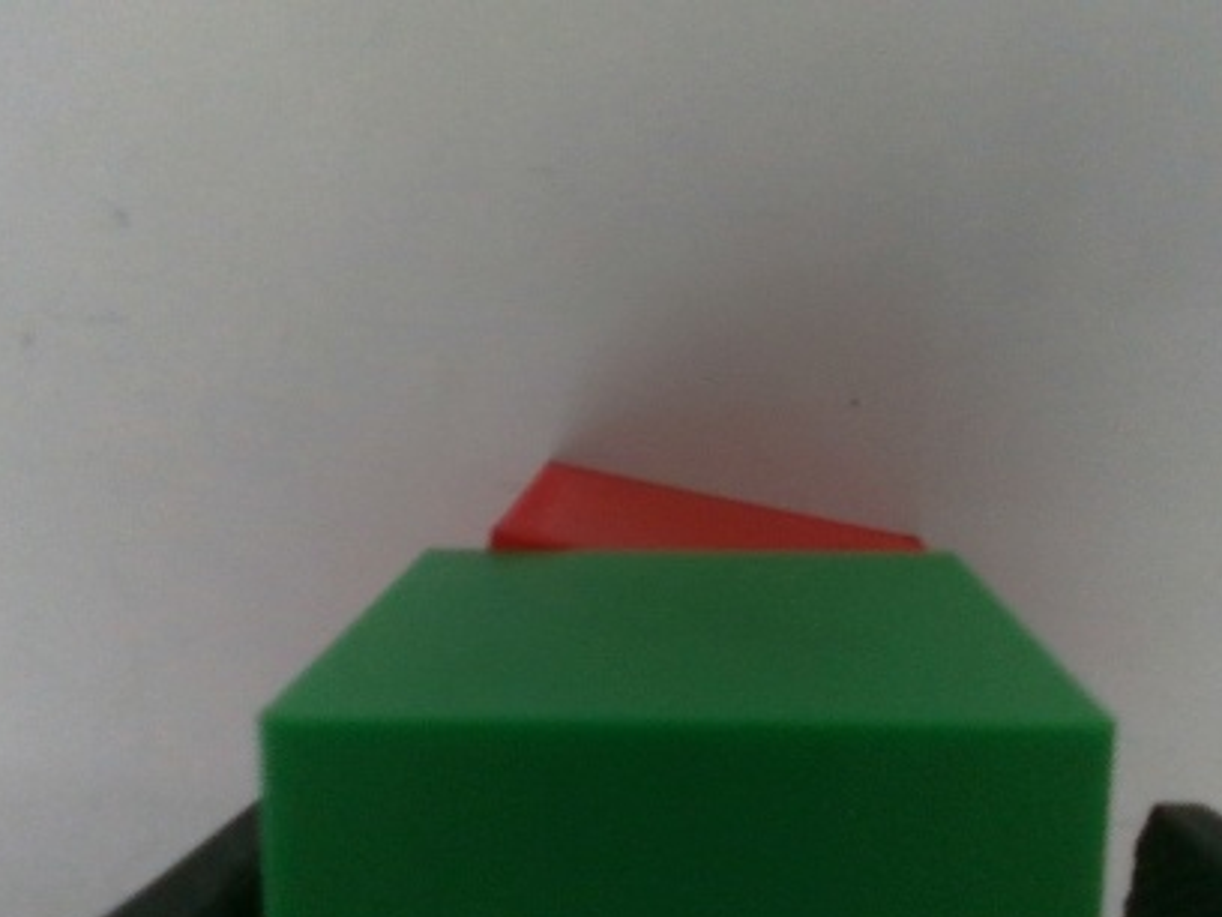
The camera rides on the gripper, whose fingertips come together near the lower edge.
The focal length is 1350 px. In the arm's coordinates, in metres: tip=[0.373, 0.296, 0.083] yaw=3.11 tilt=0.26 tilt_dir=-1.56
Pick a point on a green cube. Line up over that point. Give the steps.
Green cube: at (684, 807)
Where the gripper would land: (711, 912)
Gap right in the picture ≈ -0.004 m
Gap up in the picture ≈ 0.018 m
Picture right, in the arm's axes = (cos(yaw), sin(yaw)) = (cos(3.11), sin(3.11)) = (-1.000, 0.032)
Picture up, in the arm's axes = (-sin(yaw), cos(yaw)) = (-0.032, -1.000)
Move = gap right × picture right + gap up × picture up = -0.004 × (-1.000, 0.032) + 0.018 × (-0.032, -1.000) = (0.003, -0.018) m
Goal = tip + move = (0.373, 0.296) + (0.003, -0.018) = (0.376, 0.278) m
Distance to move = √(0.003² + (-0.018)²) = 0.018 m
Lined up before moving (within 0.02 m)? 0.018 < 0.02, so yes
